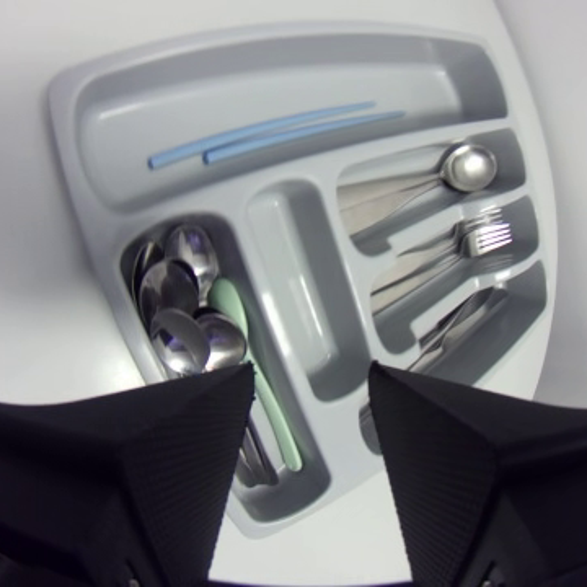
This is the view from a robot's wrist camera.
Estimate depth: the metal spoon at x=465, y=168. 307 mm.
